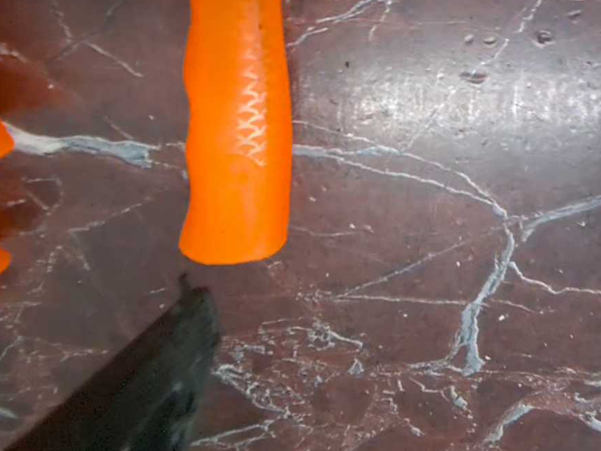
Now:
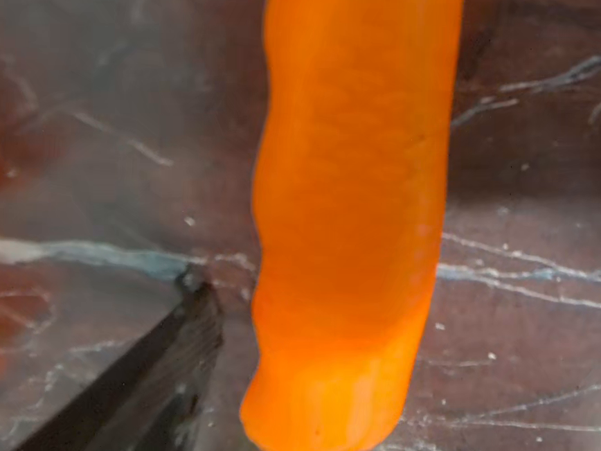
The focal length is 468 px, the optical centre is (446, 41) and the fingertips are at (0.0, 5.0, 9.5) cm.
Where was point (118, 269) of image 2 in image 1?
[106, 156]
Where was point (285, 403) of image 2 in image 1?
[204, 214]
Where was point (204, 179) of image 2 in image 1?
[160, 87]
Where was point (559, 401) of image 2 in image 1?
[409, 271]
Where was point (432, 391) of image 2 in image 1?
[317, 262]
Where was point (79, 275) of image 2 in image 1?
[81, 162]
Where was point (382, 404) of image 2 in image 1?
[264, 208]
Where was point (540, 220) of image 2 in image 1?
[359, 108]
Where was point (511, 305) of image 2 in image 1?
[355, 178]
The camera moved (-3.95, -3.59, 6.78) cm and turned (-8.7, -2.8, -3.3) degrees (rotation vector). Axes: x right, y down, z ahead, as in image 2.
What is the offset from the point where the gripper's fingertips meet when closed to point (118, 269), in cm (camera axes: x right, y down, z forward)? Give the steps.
Match in image 1: (106, 156)
Lens distortion: small
Corrected for the turn = (106, 156) rotated by (8.7, 2.8, 3.3) degrees = (143, 62)
Shift in y = 62 - 269 = -207 px
Pixels from centre = 62 - 41 = 21 px
Depth = (focal length × move down - pixels from centre × move ahead) / shift = (468 × (-3.59) - 21 × 6.78) / (-207) = (-1680.12 - 142.38) / (-207) = -1822.5 / (-207) = 8.8 cm
Right of the camera ≈ -6.2 cm
Down from the camera ≈ 4.0 cm
From the fingertips = (right, down, depth) - fingertips = (-6.2, 4.0, 8.8) - (0.0, 5.0, 9.5) = (-6.2, -1.0, -0.7) cm
Between the fingers? no
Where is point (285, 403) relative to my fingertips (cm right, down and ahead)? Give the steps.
Match in image 1: (204, 214)
Lens distortion: small
Corrected for the turn = (204, 214) rotated by (8.7, 2.8, 3.3) degrees = (234, 122)
Shift in y = 122 - 403 = -281 px
Pixels from centre = 122 - 41 = 81 px
Depth = (focal length × move down - pixels from centre × move ahead) / shift = (468 × (-3.59) - 81 × 6.78) / (-281) = (-1680.12 - 549.18) / (-281) = -2229.3 / (-281) = 7.9 cm
Right of the camera ≈ -2.7 cm
Down from the camera ≈ 5.8 cm
From the fingertips = (right, down, depth) - fingertips = (-2.7, 5.8, 7.9) - (0.0, 5.0, 9.5) = (-2.7, 0.8, -1.6) cm
Between the fingers? maybe
